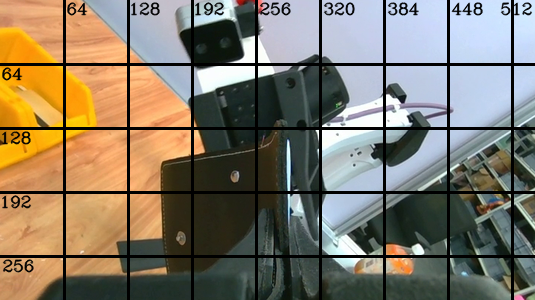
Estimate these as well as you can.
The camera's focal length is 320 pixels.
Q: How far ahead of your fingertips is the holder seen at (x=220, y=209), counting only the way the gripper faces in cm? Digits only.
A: 1.3
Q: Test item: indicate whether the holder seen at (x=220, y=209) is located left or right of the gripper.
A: left
